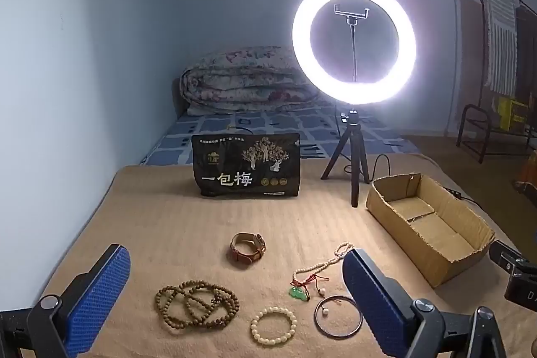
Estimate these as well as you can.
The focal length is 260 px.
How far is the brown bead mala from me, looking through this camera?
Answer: 0.332 meters
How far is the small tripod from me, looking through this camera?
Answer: 0.513 meters
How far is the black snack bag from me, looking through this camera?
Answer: 0.558 meters
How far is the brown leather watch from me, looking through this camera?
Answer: 0.435 meters
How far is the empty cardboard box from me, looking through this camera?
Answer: 0.409 meters
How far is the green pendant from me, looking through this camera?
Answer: 0.340 meters
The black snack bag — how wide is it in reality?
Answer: 0.141 meters
